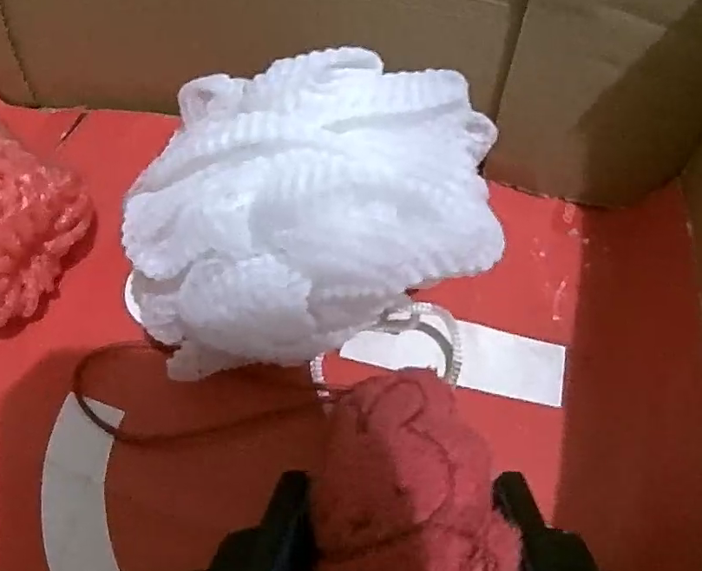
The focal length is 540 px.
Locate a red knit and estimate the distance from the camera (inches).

(412, 532), 3.2 inches

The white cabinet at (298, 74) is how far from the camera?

This photo doesn't show any white cabinet.

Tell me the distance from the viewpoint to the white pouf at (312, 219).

Around 3.9 inches.

